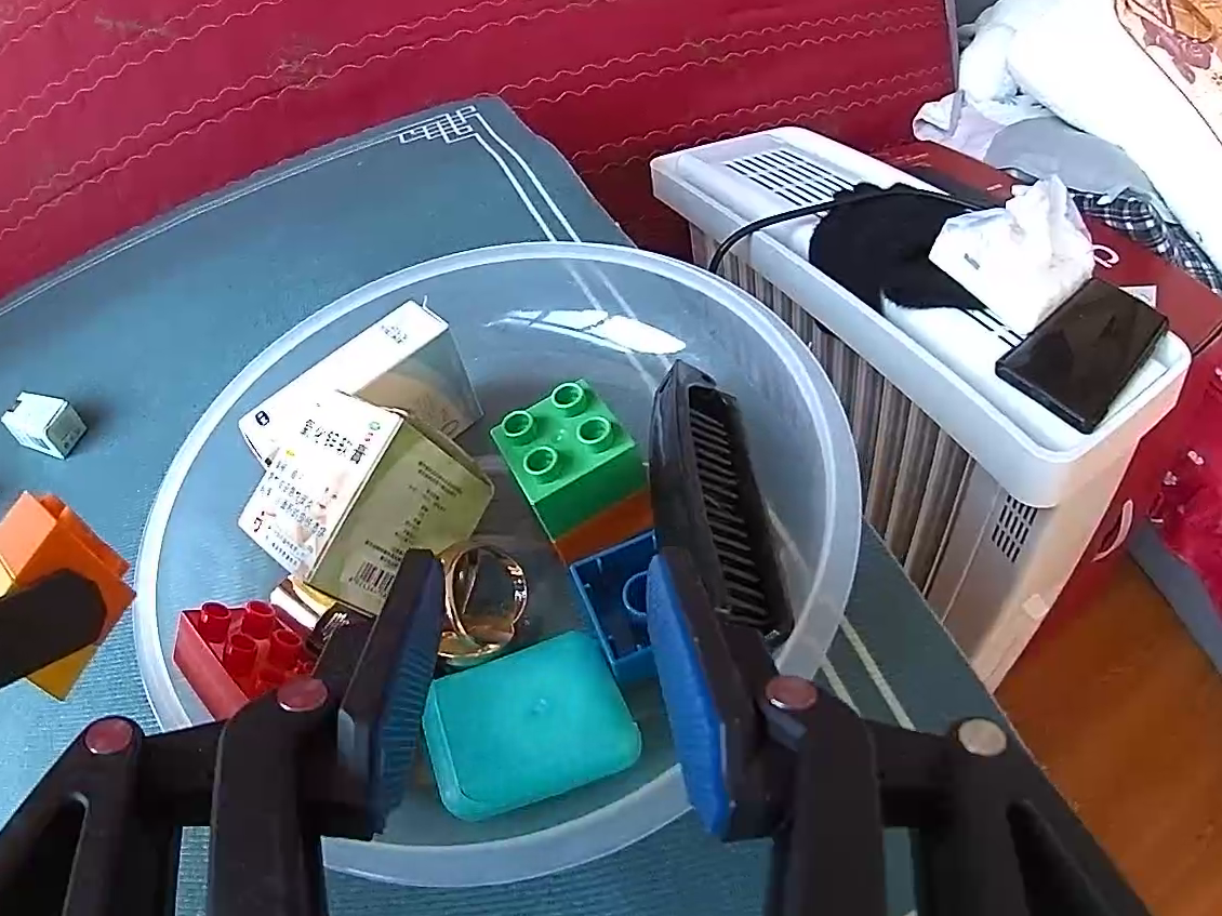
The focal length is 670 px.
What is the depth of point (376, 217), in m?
0.425
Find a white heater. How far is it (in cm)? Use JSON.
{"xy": [973, 509], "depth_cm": 39.8}
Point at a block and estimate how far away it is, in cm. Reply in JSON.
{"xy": [570, 456], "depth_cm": 17.2}
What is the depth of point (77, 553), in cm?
12.4
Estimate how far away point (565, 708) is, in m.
0.146
